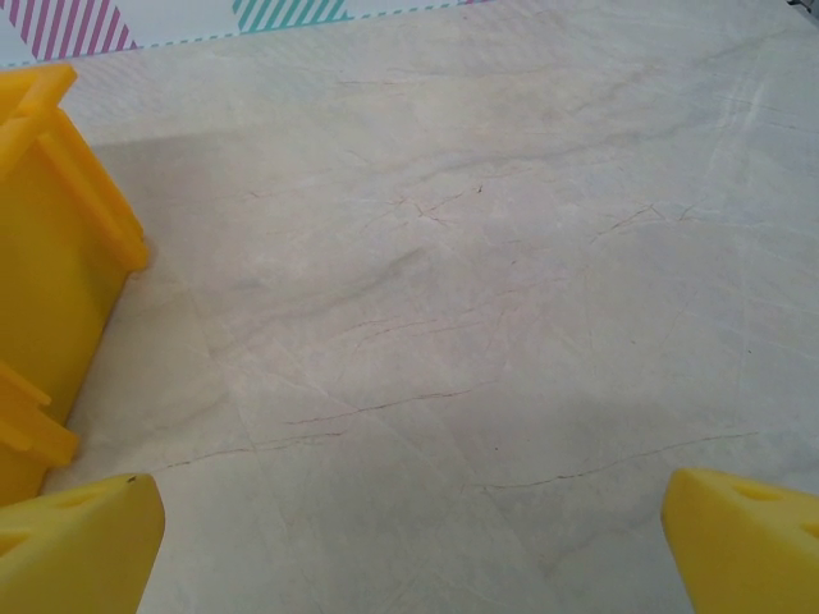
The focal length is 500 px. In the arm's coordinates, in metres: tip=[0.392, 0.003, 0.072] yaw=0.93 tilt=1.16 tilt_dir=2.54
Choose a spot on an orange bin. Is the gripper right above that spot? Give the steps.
Orange bin: at (51, 244)
Spot straight below the gripper: (432, 573)
Gap right in the picture ≈ -0.127 m
Gap up in the picture ≈ 0.096 m
Picture right, in the arm's axes = (cos(yaw), sin(yaw)) = (cos(0.93), sin(0.93)) = (0.598, 0.802)
Picture up, in the arm's axes = (-sin(yaw), cos(yaw)) = (-0.802, 0.598)
Move = gap right × picture right + gap up × picture up = -0.127 × (0.598, 0.802) + 0.096 × (-0.802, 0.598) = (-0.153, -0.044) m
New position = tip + move = (0.392, 0.003) + (-0.153, -0.044) = (0.239, -0.041) m
Length of the move = √((-0.153)² + (-0.044)²) = 0.159 m
Lined up (within 0.02 m)? 0.159 ≥ 0.02, so no
